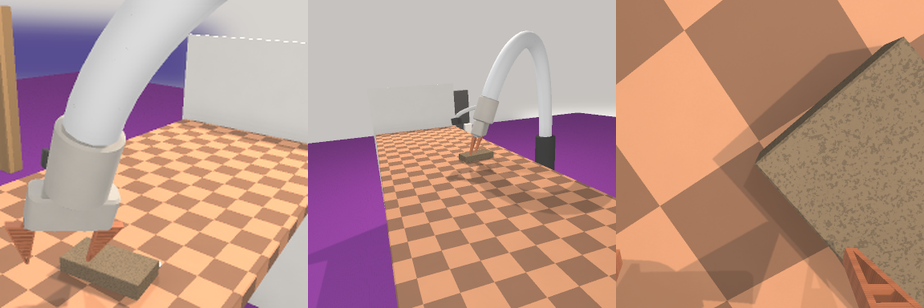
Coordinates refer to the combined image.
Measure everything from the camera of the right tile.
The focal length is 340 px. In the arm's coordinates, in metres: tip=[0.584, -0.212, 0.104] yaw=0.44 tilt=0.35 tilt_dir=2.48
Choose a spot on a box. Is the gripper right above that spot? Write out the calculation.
Box: pixel (901, 181)
Where the gripper would land: (746, 214)
Gap right in the image ≈ 0.053 m
Gap up in the image ≈ 0.023 m
Image right, in the arm's axes = (cos(yaw), sin(yaw)) = (cos(0.44), sin(0.44)) = (0.905, 0.426)
Image up, in the arm's axes = (-sin(yaw), cos(yaw)) = (-0.426, 0.905)
Move = gap right × image right + gap up × image up = 0.053 × (0.905, 0.426) + 0.023 × (-0.426, 0.905) = (0.038, 0.043) m
New position = tip + move = (0.584, -0.212) + (0.038, 0.043) = (0.622, -0.169) m
Length of the move = √(0.038² + 0.043²) = 0.057 m
Lined up (within 0.02 m)? 0.057 ≥ 0.02, so no
